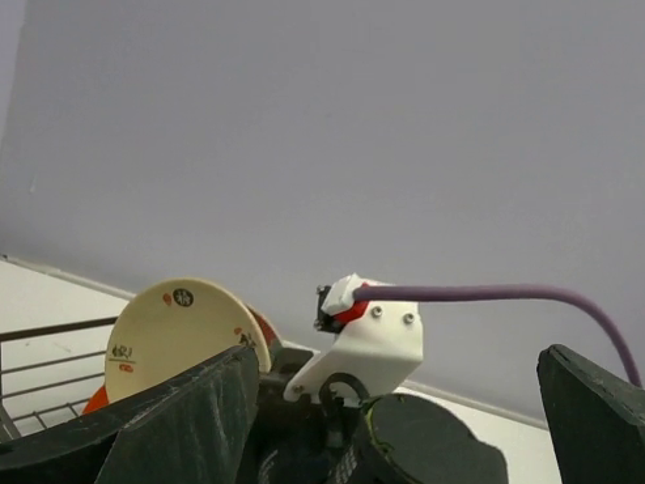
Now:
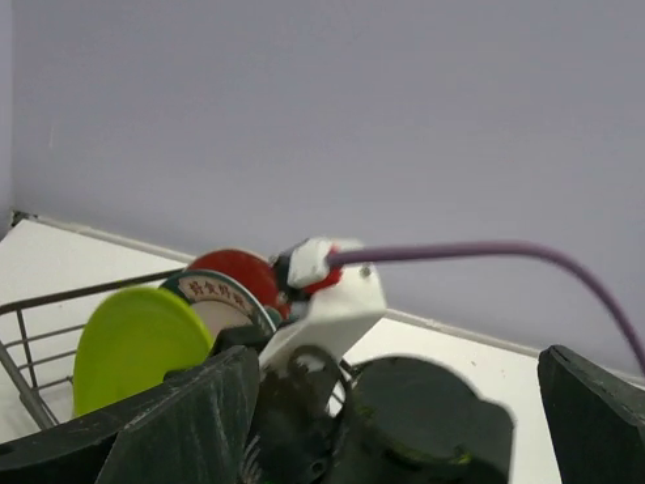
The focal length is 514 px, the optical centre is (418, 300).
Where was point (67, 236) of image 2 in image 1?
[37, 276]
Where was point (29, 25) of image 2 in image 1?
[30, 81]
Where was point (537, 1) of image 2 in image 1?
[493, 94]
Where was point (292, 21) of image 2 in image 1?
[277, 95]
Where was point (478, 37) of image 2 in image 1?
[442, 119]
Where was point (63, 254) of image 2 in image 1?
[32, 294]
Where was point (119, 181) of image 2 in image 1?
[96, 226]
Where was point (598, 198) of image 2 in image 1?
[545, 265]
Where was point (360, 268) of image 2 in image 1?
moved
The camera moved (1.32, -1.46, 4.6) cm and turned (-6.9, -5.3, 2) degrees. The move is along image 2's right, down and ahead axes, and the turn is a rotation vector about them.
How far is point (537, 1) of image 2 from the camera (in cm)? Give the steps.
Same point in image 1: (493, 94)
Lens distortion: small
Without the rotation = (493, 94) rotated by (6.9, 5.3, -2) degrees = (539, 10)
Shift in y = 10 - 1 = 9 px, too small to triangulate
Depth by eye ≈ 60.0 cm
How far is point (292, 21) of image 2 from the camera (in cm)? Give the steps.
Same point in image 1: (277, 95)
Lens distortion: small
Without the rotation = (277, 95) rotated by (6.9, 5.3, -2) degrees = (312, 29)
Shift in x = 312 - 292 = 20 px
Pixels from centre = 312 - 418 = -106 px
Depth = (focal length · move right - pixels from centre · move ahead) / shift = (514 · 1.32 - (-106) · 4.6) / 20 = (678.48 - (-487.6)) / 20 = 1166.08 / 20 = 58.3 cm
